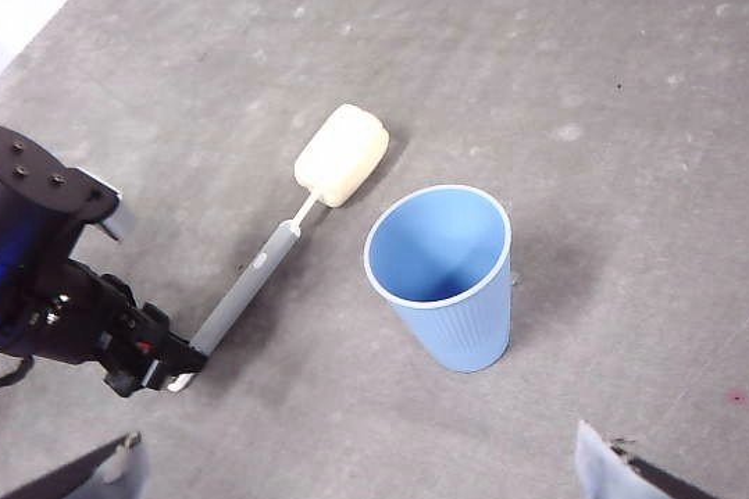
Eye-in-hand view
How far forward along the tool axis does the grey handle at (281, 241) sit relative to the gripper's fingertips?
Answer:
37.5 cm
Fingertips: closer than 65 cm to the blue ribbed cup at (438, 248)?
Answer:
Yes
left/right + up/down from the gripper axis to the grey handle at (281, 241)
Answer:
6.8 cm left, 4.3 cm down
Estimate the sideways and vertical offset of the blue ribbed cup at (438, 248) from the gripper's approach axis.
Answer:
4.6 cm right, 2.4 cm down
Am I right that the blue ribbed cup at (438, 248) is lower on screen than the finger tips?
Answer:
No
